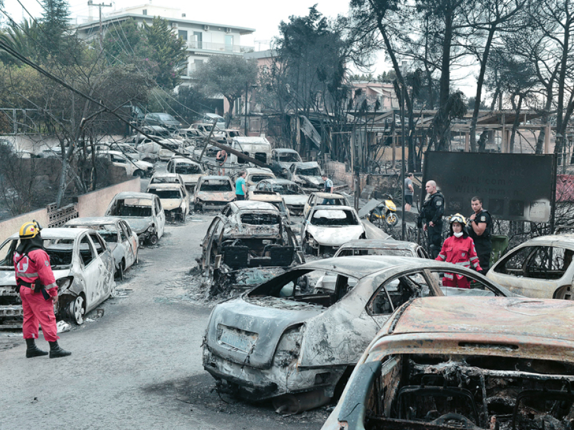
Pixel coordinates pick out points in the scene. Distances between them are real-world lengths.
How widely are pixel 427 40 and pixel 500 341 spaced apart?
96.6 ft

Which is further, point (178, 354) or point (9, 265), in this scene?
point (9, 265)

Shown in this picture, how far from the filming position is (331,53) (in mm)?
47781

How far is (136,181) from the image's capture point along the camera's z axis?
2908cm

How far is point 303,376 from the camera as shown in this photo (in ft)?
17.3

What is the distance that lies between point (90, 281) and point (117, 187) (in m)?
14.8

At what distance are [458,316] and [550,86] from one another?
30.8 m

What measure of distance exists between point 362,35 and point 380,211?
38.9 feet

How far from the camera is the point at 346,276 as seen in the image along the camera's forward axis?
239 inches

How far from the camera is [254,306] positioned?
5.91 meters

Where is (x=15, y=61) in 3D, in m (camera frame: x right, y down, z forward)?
(-20.04, -11.37, 49.80)

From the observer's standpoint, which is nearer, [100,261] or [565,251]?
[565,251]

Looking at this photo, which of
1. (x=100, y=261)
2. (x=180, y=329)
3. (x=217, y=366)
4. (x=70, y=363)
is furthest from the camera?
(x=100, y=261)

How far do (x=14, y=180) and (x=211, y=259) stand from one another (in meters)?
12.3

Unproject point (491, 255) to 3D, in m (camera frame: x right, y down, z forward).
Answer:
(3.78, 0.76, 12.08)

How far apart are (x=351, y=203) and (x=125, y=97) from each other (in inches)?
492

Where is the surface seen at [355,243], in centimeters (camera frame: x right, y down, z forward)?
(104, 43, 993)

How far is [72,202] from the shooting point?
63.3 feet

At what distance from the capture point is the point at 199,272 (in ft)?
46.0

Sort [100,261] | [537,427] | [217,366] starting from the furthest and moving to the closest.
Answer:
[100,261] > [217,366] > [537,427]

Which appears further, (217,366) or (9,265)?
(9,265)

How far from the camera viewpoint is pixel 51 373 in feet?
23.6

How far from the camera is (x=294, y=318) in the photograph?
540 cm
